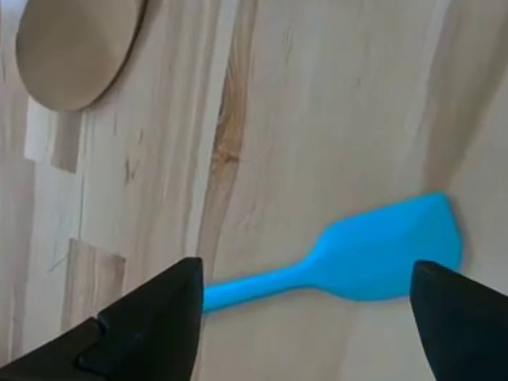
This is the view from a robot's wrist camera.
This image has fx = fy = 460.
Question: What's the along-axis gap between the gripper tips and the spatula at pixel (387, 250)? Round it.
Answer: 0.09 m.

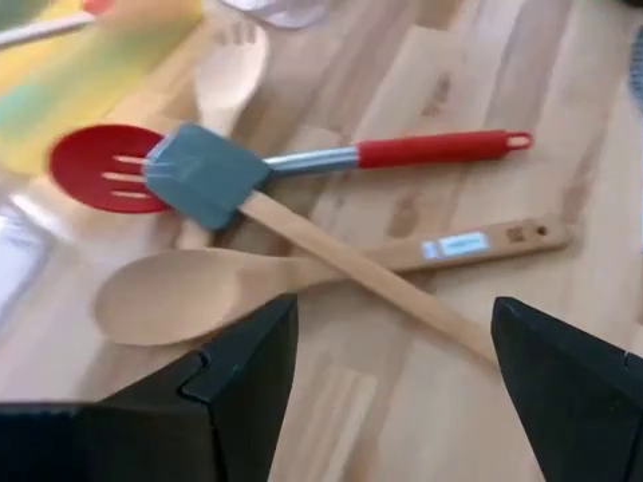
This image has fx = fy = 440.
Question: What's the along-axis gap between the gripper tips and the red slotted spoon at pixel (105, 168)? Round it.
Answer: 0.21 m.

